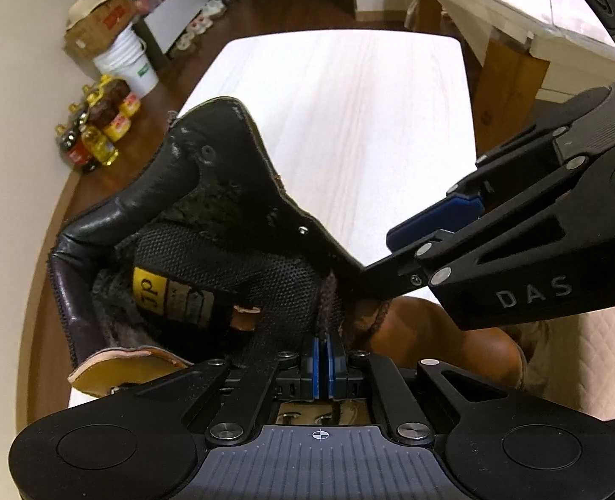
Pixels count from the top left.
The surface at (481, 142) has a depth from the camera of 57.4 cm.
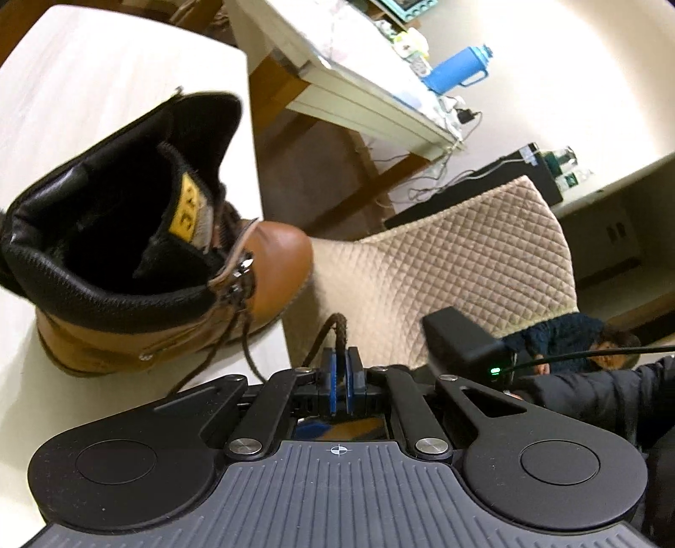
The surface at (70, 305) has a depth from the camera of 8.6 cm.
